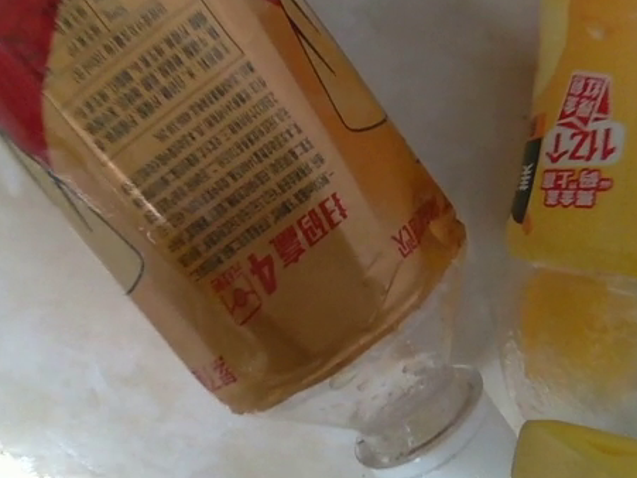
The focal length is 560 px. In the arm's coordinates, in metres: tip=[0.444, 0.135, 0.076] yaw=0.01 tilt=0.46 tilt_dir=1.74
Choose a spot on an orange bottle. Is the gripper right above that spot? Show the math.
Orange bottle: at (613, 135)
Where the gripper would land: (253, 430)
Gap right in the image ≈ 0.067 m
Gap up in the image ≈ 0.053 m
Image right, in the arm's axes = (cos(yaw), sin(yaw)) = (cos(0.01), sin(0.01)) = (1.000, 0.010)
Image up, in the arm's axes = (-sin(yaw), cos(yaw)) = (-0.010, 1.000)
Move = gap right × image right + gap up × image up = 0.067 × (1.000, 0.010) + 0.053 × (-0.010, 1.000) = (0.066, 0.054) m
New position = tip + move = (0.444, 0.135) + (0.066, 0.054) = (0.510, 0.189) m
Distance to move = √(0.066² + 0.054²) = 0.085 m
Lined up (within 0.02 m)? 0.085 ≥ 0.02, so no
